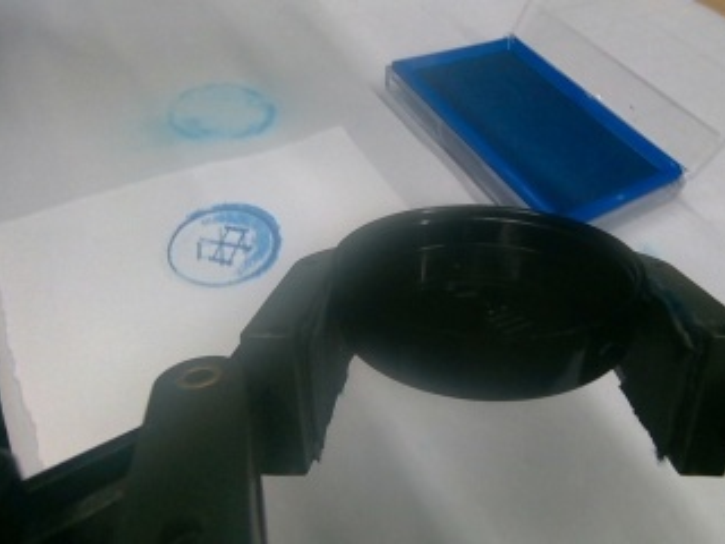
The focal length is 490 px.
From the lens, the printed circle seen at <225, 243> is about 7 inches away.
